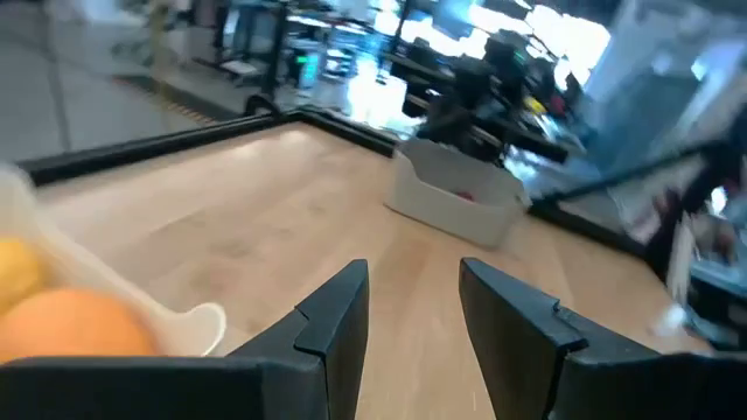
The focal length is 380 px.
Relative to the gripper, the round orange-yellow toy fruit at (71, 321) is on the left.
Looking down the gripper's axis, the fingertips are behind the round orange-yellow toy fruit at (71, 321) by 5.3 cm.
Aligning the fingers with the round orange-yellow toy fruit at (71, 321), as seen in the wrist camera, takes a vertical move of 5.4 cm down.
